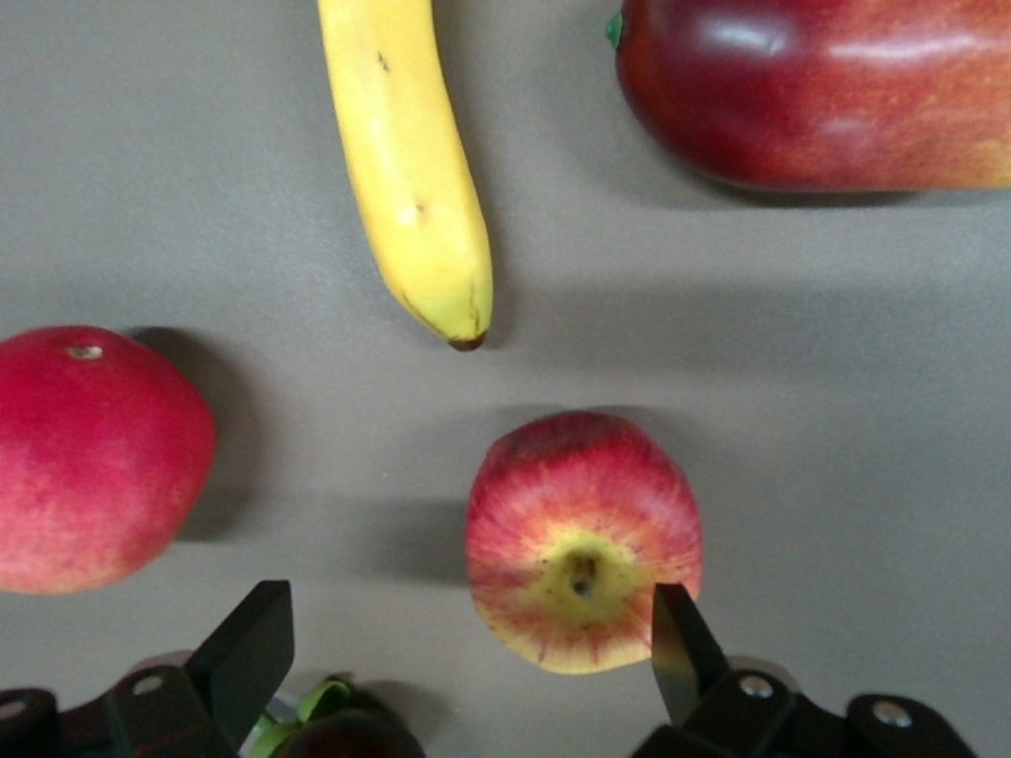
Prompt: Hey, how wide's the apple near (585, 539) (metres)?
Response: Approx. 0.063m.

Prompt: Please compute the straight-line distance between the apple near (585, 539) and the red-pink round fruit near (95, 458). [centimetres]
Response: Approx. 13.2cm.

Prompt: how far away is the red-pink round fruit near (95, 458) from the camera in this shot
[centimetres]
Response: Approx. 16.2cm.

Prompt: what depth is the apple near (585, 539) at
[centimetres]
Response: Approx. 15.7cm.

